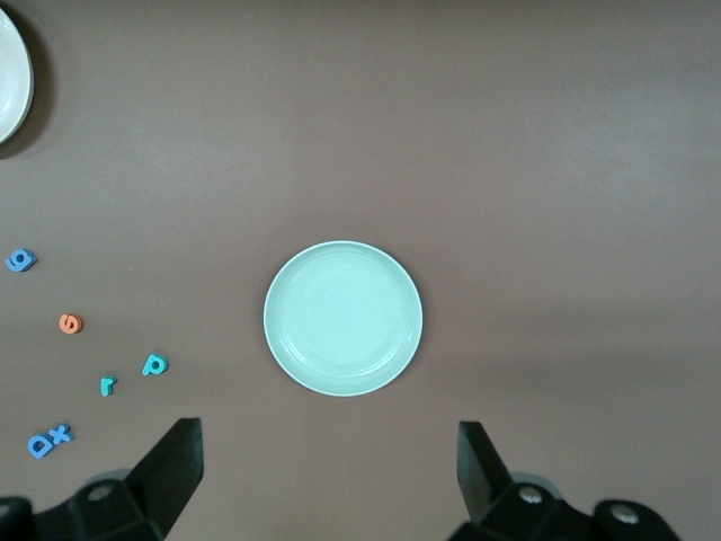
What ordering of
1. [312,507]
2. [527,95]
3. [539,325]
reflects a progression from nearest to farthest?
1. [527,95]
2. [539,325]
3. [312,507]

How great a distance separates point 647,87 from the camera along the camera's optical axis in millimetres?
520

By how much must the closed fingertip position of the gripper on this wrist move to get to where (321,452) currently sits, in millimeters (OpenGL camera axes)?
(-46, -187, -431)

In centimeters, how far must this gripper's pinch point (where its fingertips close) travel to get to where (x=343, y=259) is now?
39.4

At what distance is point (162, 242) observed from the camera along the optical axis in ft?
1.859

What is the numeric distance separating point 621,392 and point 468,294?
0.242 meters

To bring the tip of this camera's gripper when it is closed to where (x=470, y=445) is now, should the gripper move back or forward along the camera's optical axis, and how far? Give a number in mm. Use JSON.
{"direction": "back", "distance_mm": 34}

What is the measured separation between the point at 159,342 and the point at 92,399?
0.130 metres

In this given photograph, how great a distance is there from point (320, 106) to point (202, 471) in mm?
471

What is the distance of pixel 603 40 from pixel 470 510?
1.901 ft

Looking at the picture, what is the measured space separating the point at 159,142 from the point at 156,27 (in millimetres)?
139

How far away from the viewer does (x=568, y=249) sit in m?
0.547

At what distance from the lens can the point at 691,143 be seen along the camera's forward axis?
526 mm

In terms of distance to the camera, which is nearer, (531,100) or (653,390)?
(531,100)

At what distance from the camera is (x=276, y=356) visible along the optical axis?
555mm

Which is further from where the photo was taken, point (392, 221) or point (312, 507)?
point (312, 507)

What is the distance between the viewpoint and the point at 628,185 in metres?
0.535

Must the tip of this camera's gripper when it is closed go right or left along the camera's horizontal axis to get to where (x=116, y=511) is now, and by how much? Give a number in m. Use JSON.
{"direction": "left", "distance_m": 0.046}

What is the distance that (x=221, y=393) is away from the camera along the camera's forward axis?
59.0cm

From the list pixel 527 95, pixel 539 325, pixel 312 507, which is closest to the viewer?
pixel 527 95

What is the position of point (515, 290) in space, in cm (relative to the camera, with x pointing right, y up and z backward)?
(19.4, -2.3, -55.6)

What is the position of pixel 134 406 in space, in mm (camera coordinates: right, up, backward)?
(-316, -185, -597)

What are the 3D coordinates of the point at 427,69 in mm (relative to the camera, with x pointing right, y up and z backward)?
(78, 247, -527)

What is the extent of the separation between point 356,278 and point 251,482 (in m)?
0.325

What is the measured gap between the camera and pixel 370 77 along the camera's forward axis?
53.1 cm

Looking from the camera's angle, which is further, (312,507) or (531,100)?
(312,507)

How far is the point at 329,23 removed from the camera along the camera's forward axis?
1.722ft
